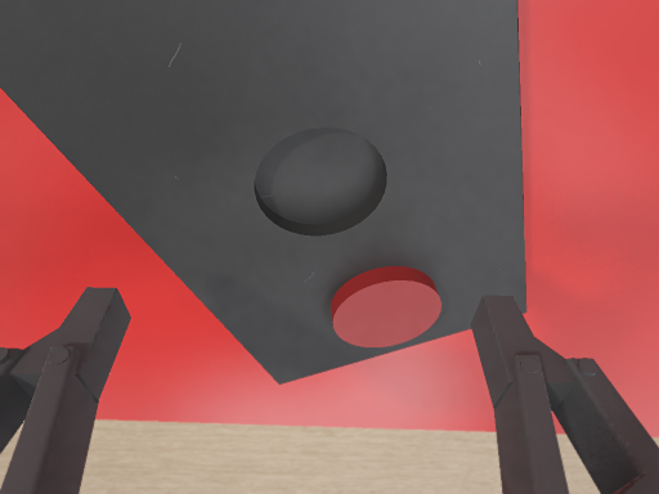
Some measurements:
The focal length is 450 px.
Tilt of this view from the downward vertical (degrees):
45
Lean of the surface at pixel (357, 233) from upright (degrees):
89
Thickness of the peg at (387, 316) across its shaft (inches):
1.9
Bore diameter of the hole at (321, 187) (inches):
1.8
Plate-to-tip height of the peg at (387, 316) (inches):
0.3
